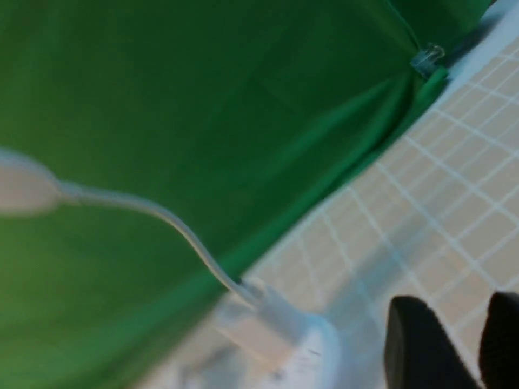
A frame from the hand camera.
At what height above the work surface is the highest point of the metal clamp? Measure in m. 0.054 m
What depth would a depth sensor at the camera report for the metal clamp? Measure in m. 0.640 m
